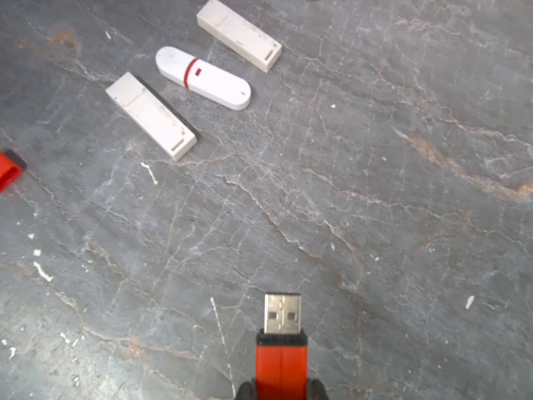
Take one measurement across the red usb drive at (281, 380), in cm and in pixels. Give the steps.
Actual span ≈ 1.5 cm
Edge pixels: (256, 380), (306, 381)
Span in the image = √((306 - 256)² + (381 - 380)²) = 50 px
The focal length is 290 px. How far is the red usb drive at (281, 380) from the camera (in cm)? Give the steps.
Distance = focal length · actual span / span in the image = 290 · 1.5 / 50 = 8.7 cm
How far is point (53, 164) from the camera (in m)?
0.16
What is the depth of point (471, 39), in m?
0.22
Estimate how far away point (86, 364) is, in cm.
14.7
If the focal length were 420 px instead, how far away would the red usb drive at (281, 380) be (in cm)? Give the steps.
Distance = focal length · actual span / span in the image = 420 · 1.5 / 50 = 12.6 cm
